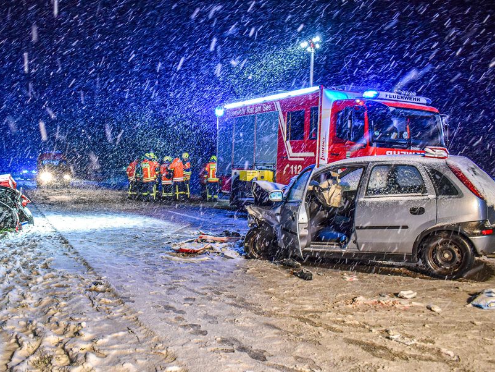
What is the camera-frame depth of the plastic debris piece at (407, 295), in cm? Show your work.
Opposite edges: (395, 294), (416, 294)
Actual size across the view ≈ 24.4 cm
Size in the image = 416 − 395 = 21 px
Focal length ≈ 420 px
Distance = focal length × actual size ÷ size in the image = 420 × 24.4 ÷ 21 = 488.0 cm
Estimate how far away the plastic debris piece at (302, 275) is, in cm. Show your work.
Opposite edges: (292, 271), (312, 277)
Actual size across the view ≈ 28.5 cm
Size in the image = √((312 − 292)² + (277 − 271)²) = 21 px
Distance = focal length × actual size ÷ size in the image = 420 × 28.5 ÷ 21 = 570.0 cm
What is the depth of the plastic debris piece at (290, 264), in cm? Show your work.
Opposite edges: (277, 260), (301, 265)
Actual size across the view ≈ 37.0 cm
Size in the image = √((301 − 277)² + (265 − 260)²) = 25 px
Distance = focal length × actual size ÷ size in the image = 420 × 37.0 ÷ 25 = 621.6 cm
